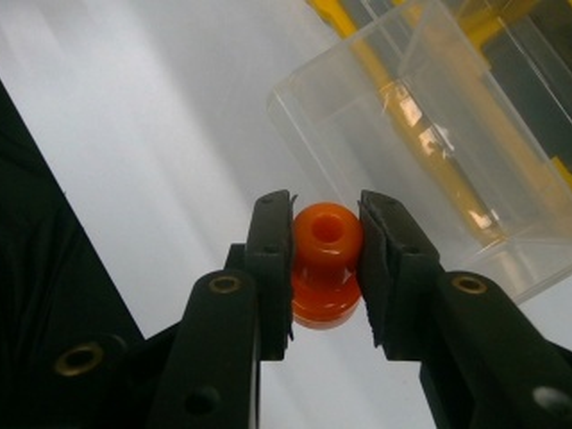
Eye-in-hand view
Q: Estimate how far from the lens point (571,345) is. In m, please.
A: 0.315
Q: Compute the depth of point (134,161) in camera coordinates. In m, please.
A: 0.354
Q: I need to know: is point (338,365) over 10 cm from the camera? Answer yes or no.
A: Yes
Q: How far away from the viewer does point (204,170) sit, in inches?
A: 13.8
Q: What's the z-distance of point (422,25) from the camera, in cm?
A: 17.6
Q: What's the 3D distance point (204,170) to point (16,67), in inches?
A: 8.1
